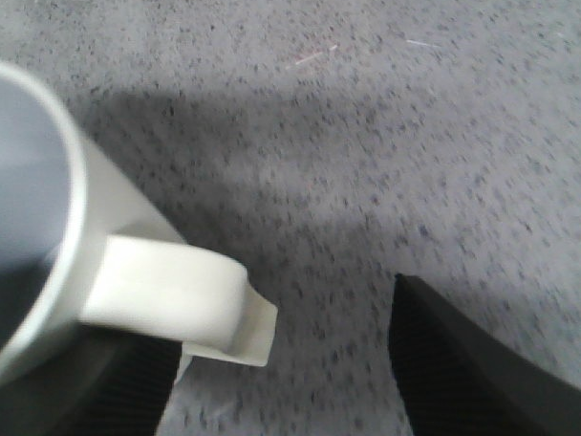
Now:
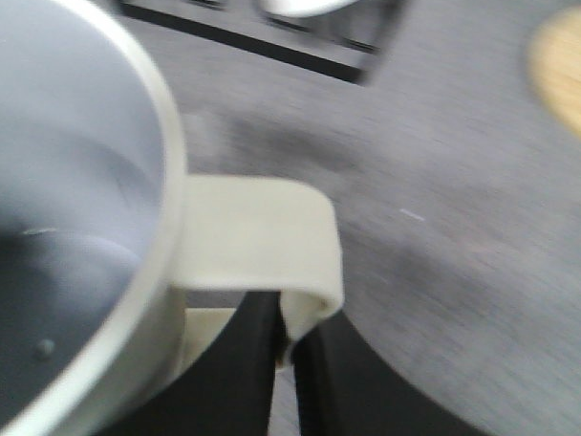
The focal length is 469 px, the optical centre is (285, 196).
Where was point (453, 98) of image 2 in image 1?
out of view
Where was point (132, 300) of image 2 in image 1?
moved
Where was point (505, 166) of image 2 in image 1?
out of view
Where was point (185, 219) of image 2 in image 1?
moved
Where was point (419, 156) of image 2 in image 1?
out of view
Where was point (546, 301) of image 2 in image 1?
[296, 3]
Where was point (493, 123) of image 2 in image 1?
out of view
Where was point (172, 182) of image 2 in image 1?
moved
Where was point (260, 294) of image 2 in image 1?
on the gripper
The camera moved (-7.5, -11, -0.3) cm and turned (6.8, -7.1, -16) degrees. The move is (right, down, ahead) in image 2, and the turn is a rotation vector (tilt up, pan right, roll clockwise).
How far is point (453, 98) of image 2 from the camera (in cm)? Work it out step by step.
Same point in image 1: out of view, so can't triangulate
Depth ≈ 31.3 cm
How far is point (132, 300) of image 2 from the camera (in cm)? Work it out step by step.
Same point in image 1: it moved, so can't triangulate
Depth ≈ 6.3 cm
